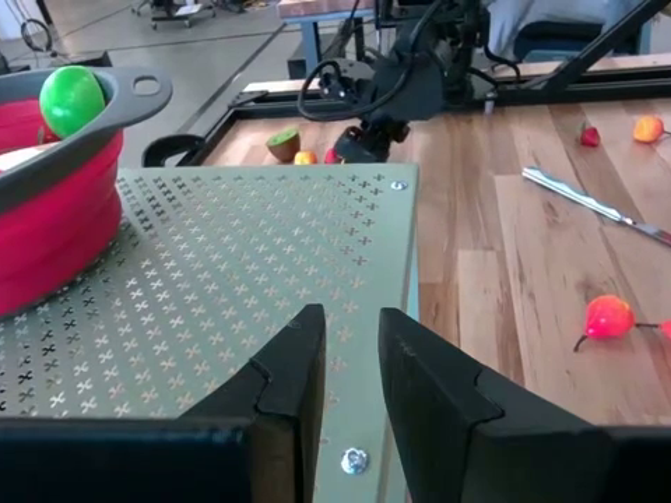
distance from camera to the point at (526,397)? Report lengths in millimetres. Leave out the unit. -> 66
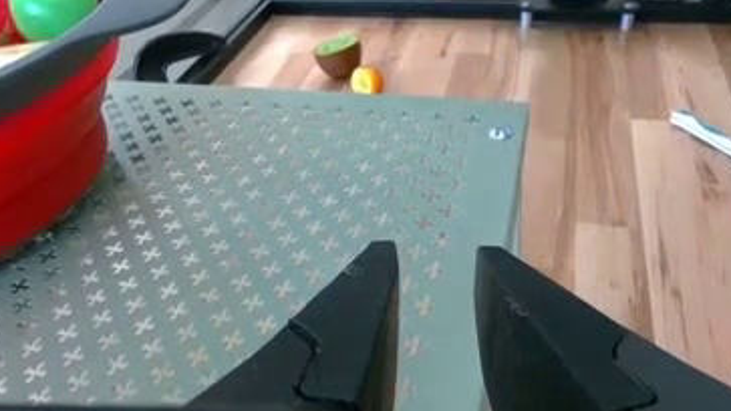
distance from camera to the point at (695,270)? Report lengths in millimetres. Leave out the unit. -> 410
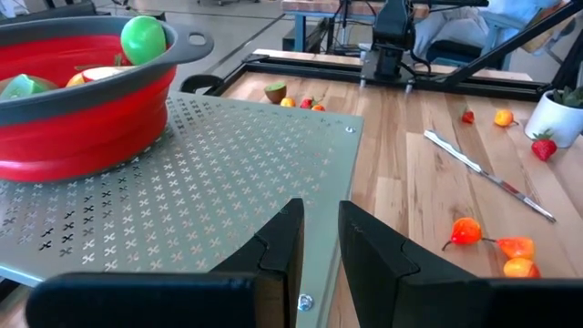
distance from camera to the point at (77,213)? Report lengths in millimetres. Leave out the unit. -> 193
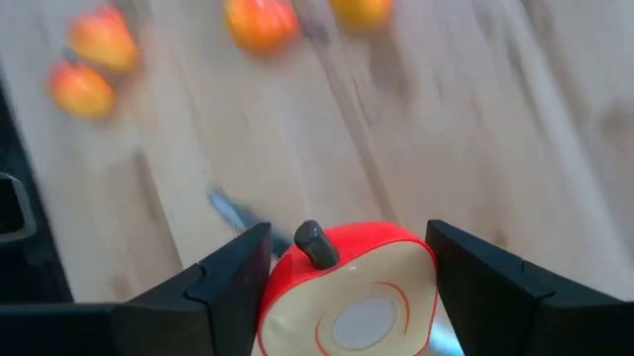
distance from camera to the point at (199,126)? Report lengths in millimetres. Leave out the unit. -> 191
